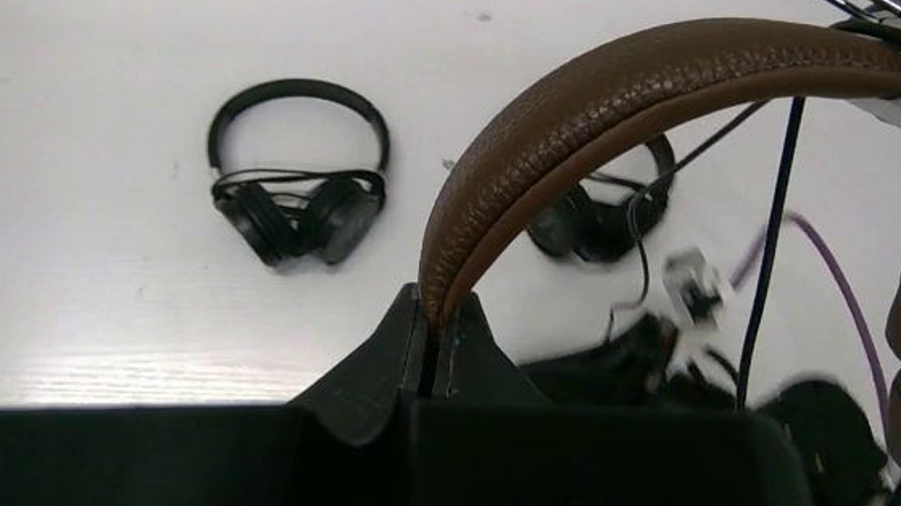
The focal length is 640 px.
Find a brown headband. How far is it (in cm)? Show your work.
Position in the image: (634, 87)
Endpoints: (425, 234), (832, 29)
Size in pixels = √((832 - 425)² + (234 - 29)²) = 456 px
True size ≈ 8.1 cm
Distance = focal length × true size / size in pixels = 640 × 8.1 / 456 = 11.4 cm
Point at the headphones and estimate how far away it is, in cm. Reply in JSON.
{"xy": [329, 219], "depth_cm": 46.8}
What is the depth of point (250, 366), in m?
0.49
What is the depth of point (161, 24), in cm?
55.5
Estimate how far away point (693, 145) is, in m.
0.63
